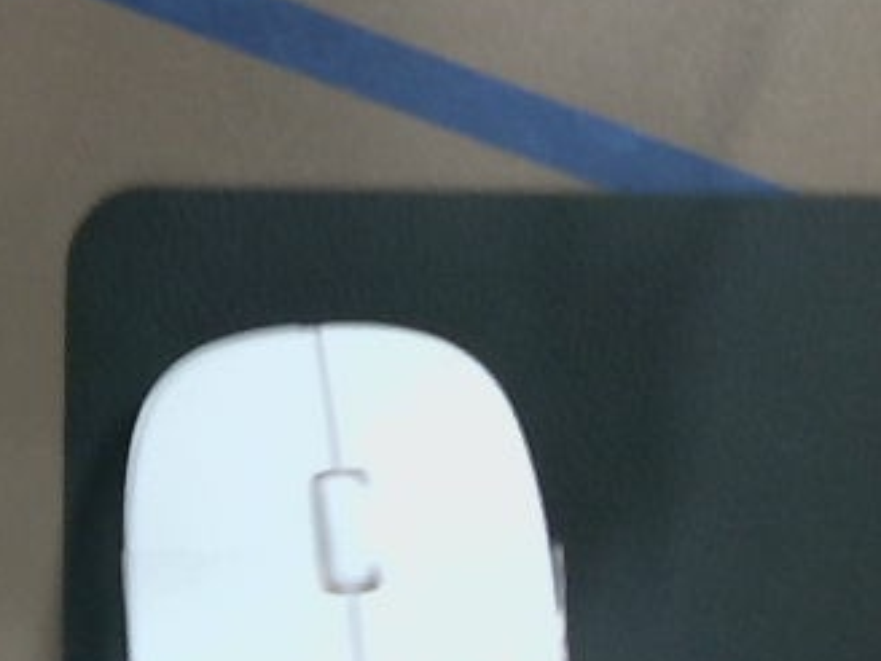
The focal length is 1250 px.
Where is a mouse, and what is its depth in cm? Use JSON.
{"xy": [345, 573], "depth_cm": 15.4}
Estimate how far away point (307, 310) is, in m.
0.188
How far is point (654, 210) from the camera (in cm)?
19.1
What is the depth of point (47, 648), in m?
0.189
